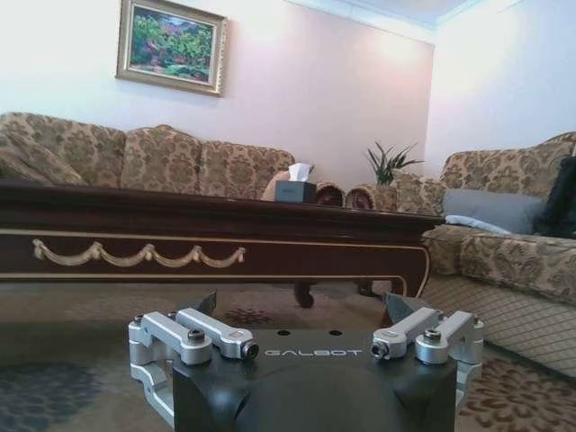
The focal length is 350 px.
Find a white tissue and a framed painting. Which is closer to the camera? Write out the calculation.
White tissue: at (299, 170), depth ~ 133.7 cm
Framed painting: at (173, 44), depth ~ 275.3 cm
Compare the depths: 133.7 < 275.3
Closer to the camera: white tissue
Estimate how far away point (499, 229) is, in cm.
160.2
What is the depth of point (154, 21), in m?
2.690
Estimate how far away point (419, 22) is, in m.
3.557
